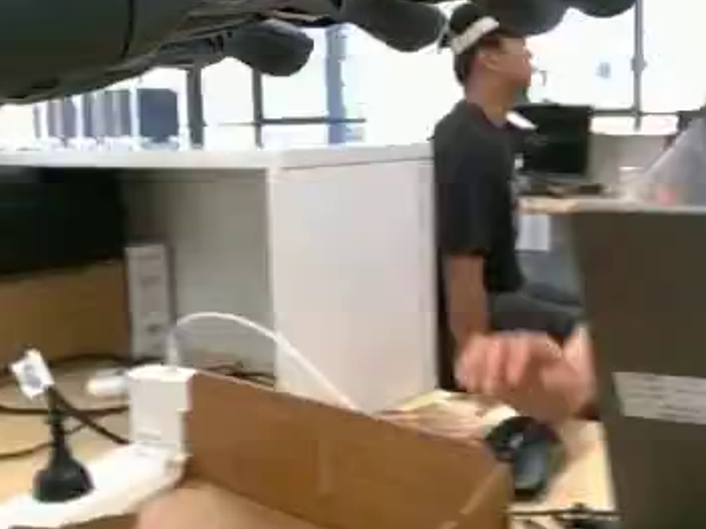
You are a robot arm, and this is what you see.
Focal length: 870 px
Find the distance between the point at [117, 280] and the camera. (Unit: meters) 1.076
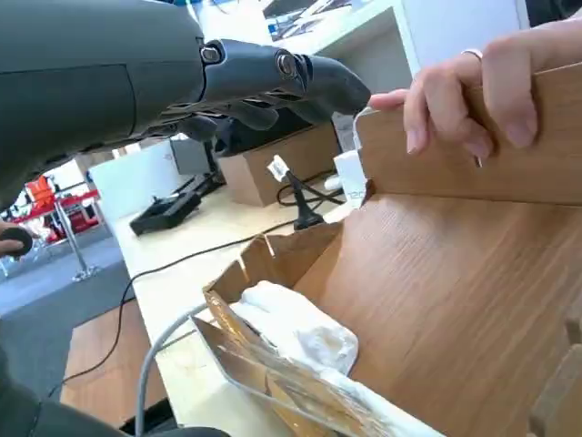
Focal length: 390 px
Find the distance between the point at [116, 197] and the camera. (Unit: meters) 1.644
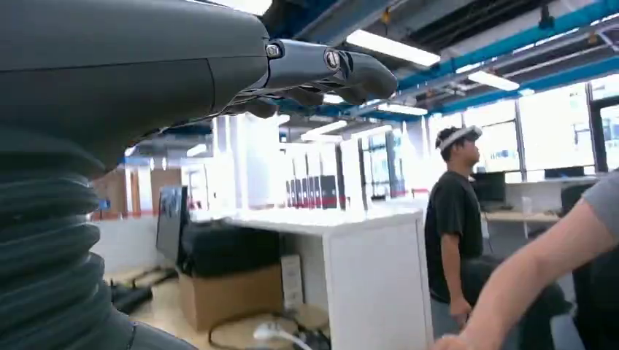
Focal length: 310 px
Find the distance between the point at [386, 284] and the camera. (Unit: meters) 0.515
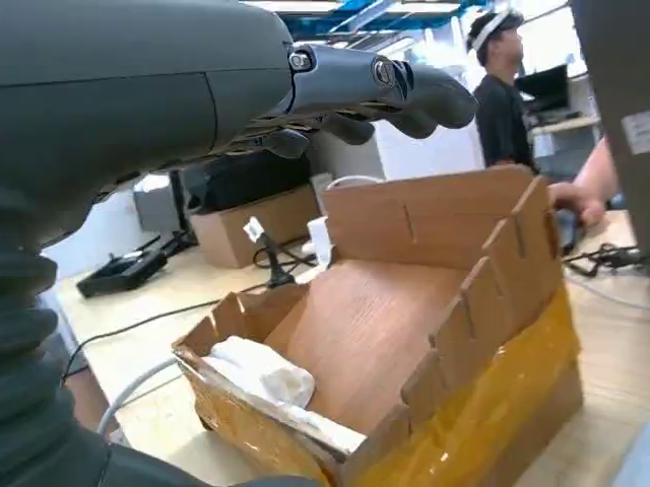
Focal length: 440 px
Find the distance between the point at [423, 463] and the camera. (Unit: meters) 0.179
